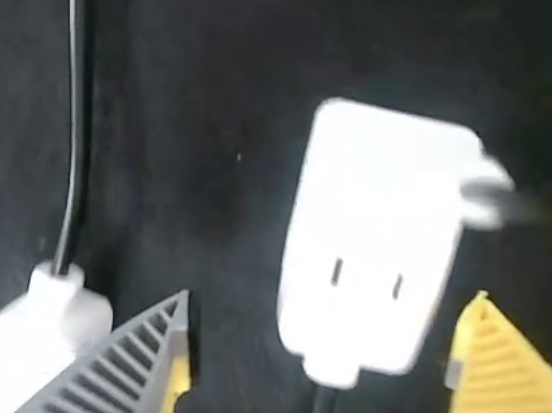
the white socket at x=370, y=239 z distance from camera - 5 in
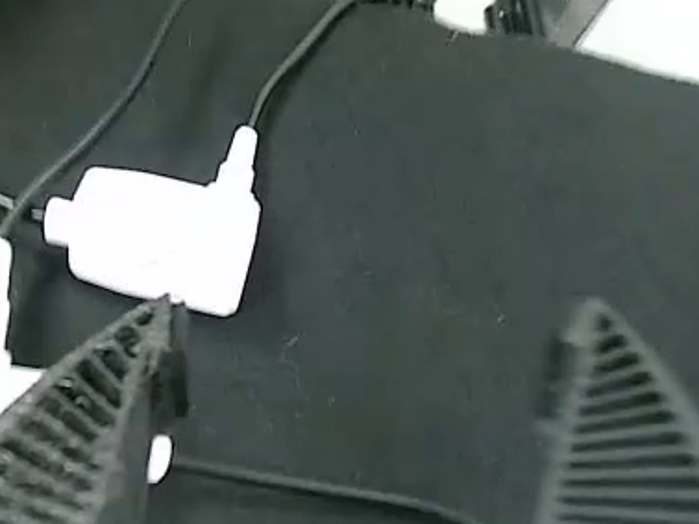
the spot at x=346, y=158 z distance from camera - 11 in
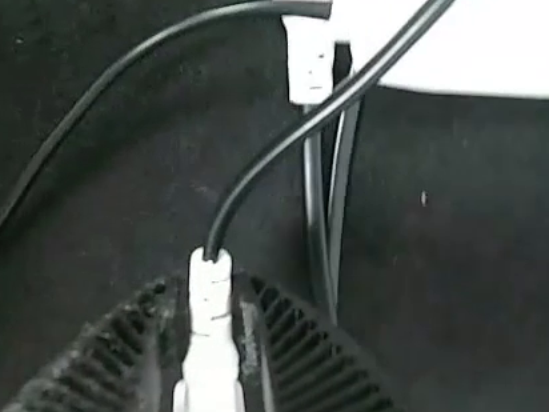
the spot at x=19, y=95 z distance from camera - 6 in
